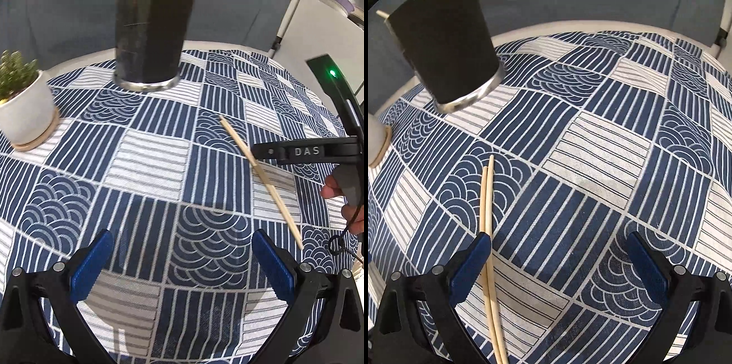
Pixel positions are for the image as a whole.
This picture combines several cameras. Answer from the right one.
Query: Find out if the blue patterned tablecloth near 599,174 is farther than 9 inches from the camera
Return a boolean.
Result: False
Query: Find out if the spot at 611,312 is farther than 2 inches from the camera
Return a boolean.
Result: True
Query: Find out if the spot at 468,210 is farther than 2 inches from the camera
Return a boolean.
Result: True
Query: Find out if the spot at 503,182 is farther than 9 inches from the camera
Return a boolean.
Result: False
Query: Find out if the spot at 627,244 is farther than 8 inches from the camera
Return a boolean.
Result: False
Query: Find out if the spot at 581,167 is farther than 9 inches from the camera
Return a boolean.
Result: False
